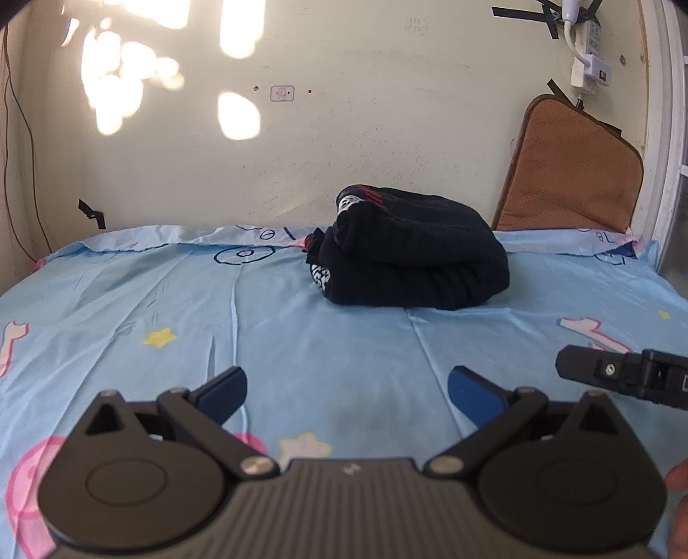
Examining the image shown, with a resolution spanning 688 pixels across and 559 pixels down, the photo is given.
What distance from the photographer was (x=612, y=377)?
11.1cm

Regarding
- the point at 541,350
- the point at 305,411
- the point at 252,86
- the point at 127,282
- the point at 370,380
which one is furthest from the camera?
the point at 252,86

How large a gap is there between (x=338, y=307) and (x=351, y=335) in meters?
0.04

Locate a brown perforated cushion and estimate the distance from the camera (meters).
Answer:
[566,167], 0.428 meters

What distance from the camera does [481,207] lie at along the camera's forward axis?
48.8cm

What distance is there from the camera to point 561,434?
6.2 centimetres

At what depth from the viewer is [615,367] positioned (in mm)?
111

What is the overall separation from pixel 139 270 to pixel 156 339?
157mm

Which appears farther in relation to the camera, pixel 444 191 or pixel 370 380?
pixel 444 191

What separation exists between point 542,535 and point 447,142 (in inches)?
19.58

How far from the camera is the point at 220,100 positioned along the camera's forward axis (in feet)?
1.23

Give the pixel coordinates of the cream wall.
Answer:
(387, 130)

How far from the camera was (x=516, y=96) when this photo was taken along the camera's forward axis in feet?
1.29

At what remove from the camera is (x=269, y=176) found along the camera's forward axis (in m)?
0.44

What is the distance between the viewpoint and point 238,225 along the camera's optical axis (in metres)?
0.47

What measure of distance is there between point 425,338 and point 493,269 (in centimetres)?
9.3

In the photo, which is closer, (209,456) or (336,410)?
(209,456)

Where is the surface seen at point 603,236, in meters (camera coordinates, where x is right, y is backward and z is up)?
(0.488, -0.468, 0.117)

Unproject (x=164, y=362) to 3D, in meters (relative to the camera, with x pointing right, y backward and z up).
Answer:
(-0.137, -0.204, -0.049)

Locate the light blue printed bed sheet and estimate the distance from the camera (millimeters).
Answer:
(173, 302), 275 millimeters
